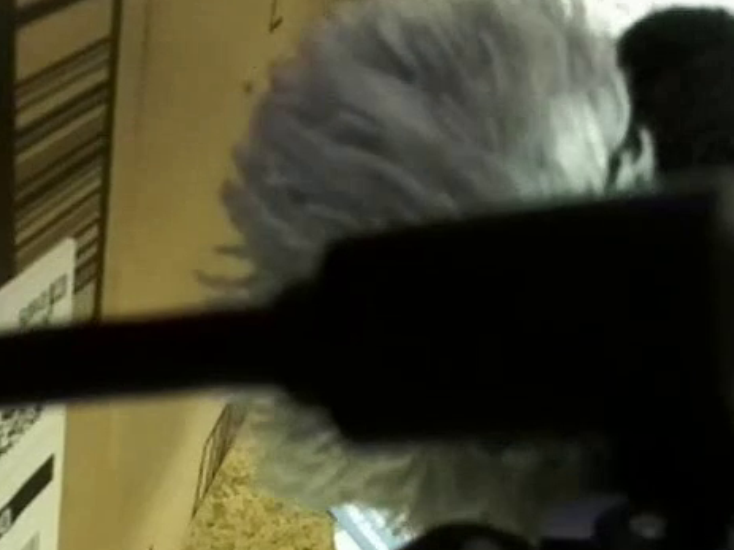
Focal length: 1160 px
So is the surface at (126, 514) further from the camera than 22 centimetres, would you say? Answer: yes
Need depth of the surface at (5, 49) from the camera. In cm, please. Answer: 18.7
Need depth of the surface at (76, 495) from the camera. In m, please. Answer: 0.285
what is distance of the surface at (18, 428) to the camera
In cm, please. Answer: 23.5
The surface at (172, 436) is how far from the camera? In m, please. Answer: 0.366
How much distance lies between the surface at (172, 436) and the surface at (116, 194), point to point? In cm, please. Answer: 13.7
